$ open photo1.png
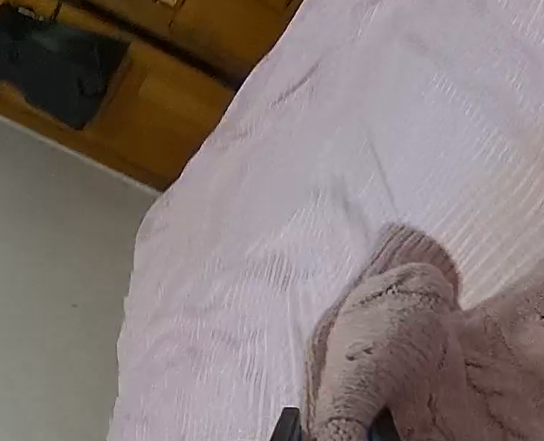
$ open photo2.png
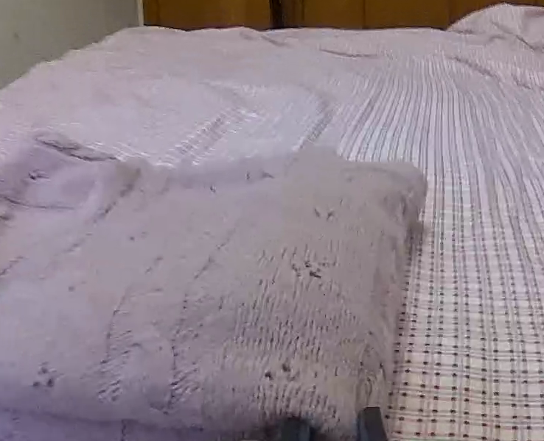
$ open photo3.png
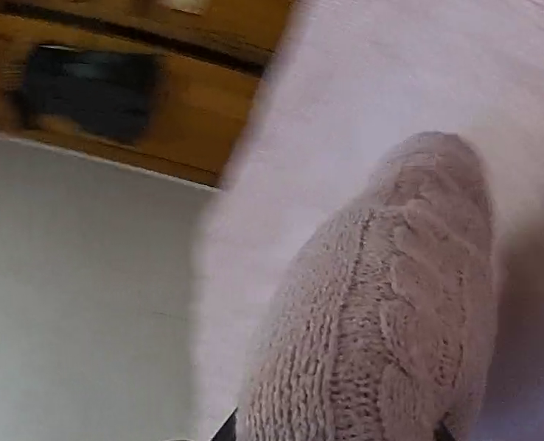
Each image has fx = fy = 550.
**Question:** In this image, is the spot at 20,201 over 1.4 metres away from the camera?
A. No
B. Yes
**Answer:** B

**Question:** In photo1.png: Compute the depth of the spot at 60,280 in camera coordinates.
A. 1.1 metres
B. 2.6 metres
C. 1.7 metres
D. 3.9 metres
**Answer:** B

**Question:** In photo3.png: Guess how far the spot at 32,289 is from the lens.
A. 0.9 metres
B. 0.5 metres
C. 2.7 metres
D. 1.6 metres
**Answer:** C

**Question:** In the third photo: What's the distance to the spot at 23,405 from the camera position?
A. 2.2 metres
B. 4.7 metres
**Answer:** A

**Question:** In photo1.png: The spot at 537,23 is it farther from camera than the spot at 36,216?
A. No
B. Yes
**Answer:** A

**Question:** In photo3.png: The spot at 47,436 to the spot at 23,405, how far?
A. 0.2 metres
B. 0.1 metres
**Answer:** A

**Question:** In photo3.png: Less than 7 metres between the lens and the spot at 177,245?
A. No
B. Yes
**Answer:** B

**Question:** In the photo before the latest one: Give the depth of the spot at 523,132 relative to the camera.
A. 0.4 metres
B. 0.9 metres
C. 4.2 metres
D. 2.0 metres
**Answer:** A

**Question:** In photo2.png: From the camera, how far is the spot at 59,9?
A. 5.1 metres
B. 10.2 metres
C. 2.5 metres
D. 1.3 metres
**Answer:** C

